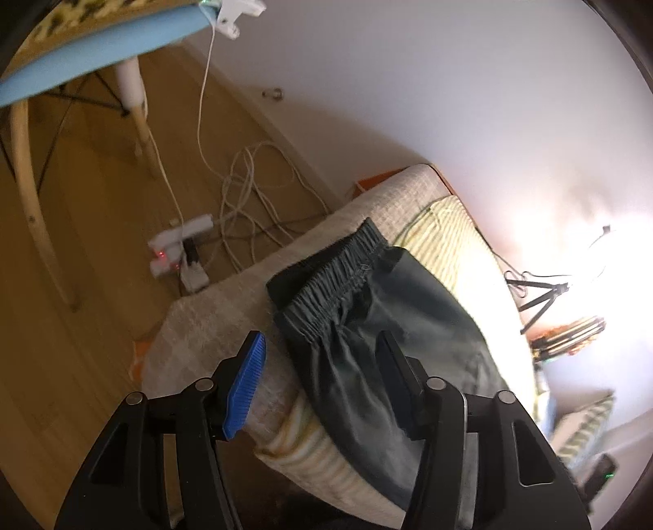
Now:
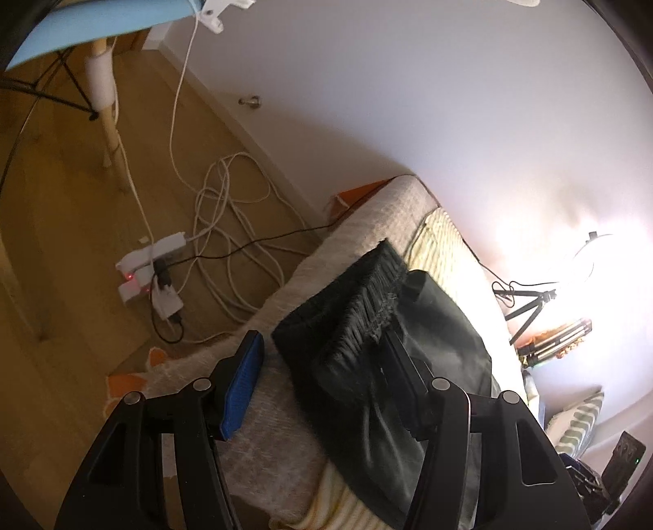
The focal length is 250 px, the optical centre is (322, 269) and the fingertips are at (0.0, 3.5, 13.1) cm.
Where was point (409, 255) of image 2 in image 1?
[405, 235]
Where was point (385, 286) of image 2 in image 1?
[360, 258]
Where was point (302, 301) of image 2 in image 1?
[297, 259]
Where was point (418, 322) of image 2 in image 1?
[397, 295]
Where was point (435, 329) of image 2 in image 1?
[416, 304]
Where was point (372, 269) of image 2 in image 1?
[348, 242]
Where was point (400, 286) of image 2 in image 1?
[376, 259]
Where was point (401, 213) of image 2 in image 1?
[404, 198]
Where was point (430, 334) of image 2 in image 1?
[409, 307]
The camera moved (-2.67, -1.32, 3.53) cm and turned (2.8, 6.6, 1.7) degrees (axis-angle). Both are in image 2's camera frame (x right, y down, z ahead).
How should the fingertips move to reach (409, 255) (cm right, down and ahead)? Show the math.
Match in image 1: (405, 235)
Lens distortion: small
Without the rotation = (405, 235) rotated by (-2.8, -6.6, -1.7) degrees = (373, 246)
Shift in x = 373 - 409 = -36 px
Pixels from centre = 373 - 322 = 51 px
Depth = (focal length * move right - pixels from centre * move ahead) / shift = (250 * (-2.67) - 51 * 3.53) / (-36) = (-667.5 - 180.03) / (-36) = -847.53 / (-36) = 23.5 cm
Right of the camera ≈ 8.6 cm
Down from the camera ≈ -1.4 cm
Offset = (right, down, depth) - fingertips = (8.6, -1.4, 23.5) - (0.0, 3.5, 13.1) = (8.6, -4.9, 10.4) cm
Between the fingers? no
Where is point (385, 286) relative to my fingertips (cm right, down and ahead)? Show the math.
Match in image 1: (360, 258)
Lens distortion: small
Without the rotation = (360, 258) rotated by (-2.8, -6.6, -1.7) degrees = (331, 270)
Shift in x = 331 - 385 = -54 px
Pixels from centre = 331 - 322 = 9 px
Depth = (focal length * move right - pixels from centre * move ahead) / shift = (250 * (-2.67) - 9 * 3.53) / (-54) = (-667.5 - 31.77) / (-54) = -699.27 / (-54) = 12.9 cm
Right of the camera = (x - centre x) * depth / focal length = (385 - 322) * 12.9 / 250 = 3.3 cm
Down from the camera = (y - centre y) * depth / focal length = (286 - 269) * 12.9 / 250 = 0.9 cm
Offset = (right, down, depth) - fingertips = (3.3, 0.9, 12.9) - (0.0, 3.5, 13.1) = (3.3, -2.6, -0.2) cm
Between the fingers? no
